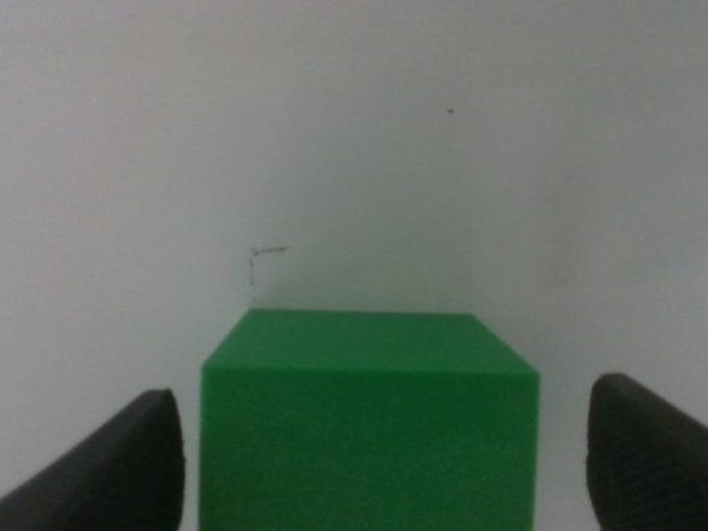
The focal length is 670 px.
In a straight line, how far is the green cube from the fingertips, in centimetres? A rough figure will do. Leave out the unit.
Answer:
1
